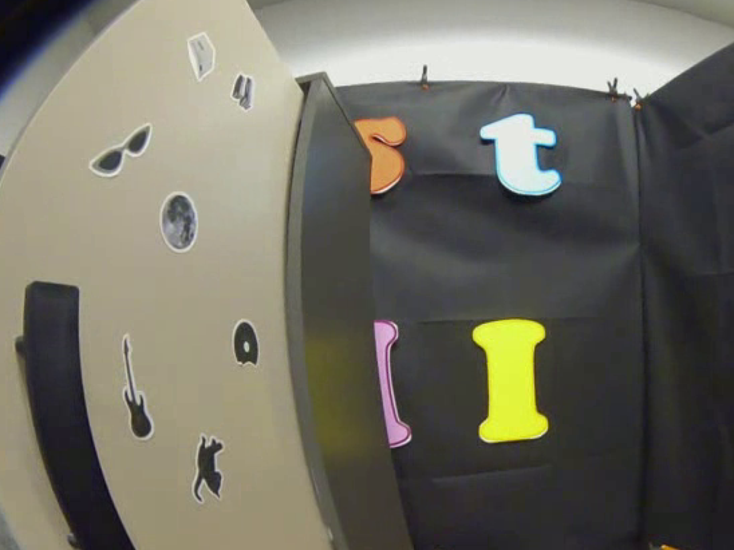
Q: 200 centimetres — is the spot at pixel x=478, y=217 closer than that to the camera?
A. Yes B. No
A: A. Yes
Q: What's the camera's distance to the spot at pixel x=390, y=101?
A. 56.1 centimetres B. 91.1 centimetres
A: B. 91.1 centimetres
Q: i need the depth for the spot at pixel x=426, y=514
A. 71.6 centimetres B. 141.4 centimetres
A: A. 71.6 centimetres
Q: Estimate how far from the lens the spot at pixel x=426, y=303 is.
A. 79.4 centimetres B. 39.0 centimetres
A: A. 79.4 centimetres
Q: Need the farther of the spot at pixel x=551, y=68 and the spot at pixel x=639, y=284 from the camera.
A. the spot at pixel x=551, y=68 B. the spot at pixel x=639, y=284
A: A. the spot at pixel x=551, y=68
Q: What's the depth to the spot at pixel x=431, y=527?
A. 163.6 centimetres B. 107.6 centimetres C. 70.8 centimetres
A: C. 70.8 centimetres
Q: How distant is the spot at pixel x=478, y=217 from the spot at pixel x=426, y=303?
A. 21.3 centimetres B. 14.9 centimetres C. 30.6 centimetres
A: A. 21.3 centimetres
